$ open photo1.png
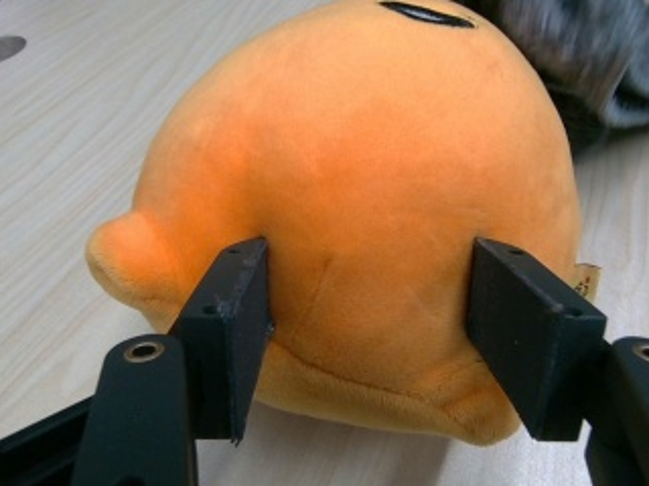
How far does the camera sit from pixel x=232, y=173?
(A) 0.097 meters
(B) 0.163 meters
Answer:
A
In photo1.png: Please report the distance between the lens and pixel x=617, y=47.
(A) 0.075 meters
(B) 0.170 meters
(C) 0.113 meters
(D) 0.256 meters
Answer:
B
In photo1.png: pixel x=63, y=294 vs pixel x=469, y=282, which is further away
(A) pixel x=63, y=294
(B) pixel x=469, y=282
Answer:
A
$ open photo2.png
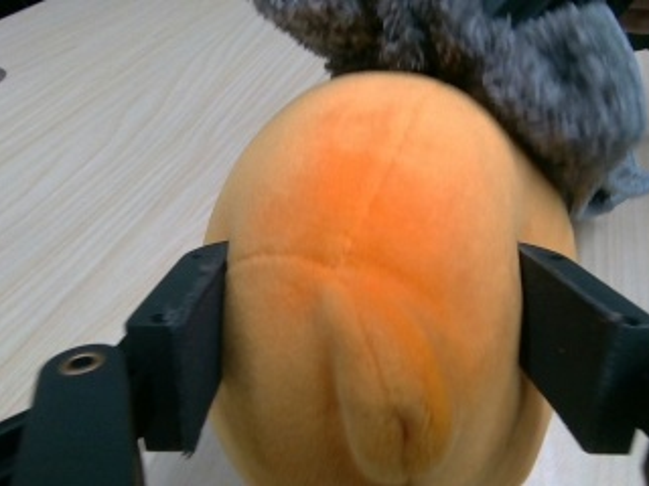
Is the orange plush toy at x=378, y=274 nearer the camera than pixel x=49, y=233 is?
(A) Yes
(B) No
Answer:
A
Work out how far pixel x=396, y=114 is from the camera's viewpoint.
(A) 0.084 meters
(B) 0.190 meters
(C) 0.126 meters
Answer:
A
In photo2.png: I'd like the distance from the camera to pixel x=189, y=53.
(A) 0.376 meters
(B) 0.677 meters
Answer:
A
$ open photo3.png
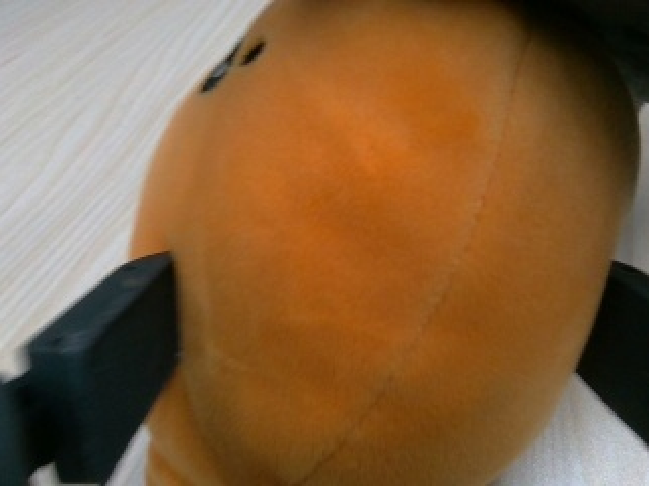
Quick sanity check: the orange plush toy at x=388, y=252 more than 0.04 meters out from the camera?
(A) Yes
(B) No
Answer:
A
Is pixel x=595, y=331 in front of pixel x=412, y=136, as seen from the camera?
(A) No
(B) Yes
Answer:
A
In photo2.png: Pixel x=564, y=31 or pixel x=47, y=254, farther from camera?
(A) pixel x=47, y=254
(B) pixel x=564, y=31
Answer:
A
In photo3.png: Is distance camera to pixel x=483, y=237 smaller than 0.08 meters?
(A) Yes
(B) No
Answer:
A
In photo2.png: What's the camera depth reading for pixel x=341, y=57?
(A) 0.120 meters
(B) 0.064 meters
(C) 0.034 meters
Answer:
A
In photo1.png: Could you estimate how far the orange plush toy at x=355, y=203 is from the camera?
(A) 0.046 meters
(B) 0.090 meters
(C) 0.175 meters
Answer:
B
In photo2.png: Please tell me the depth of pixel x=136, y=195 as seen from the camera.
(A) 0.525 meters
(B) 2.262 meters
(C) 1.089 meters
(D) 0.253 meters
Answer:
D
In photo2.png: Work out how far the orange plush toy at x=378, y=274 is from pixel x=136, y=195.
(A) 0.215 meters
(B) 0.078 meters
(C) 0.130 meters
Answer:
A
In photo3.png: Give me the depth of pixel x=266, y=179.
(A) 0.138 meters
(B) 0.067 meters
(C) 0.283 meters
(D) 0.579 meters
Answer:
B
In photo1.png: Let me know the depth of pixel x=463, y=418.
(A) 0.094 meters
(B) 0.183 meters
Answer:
A
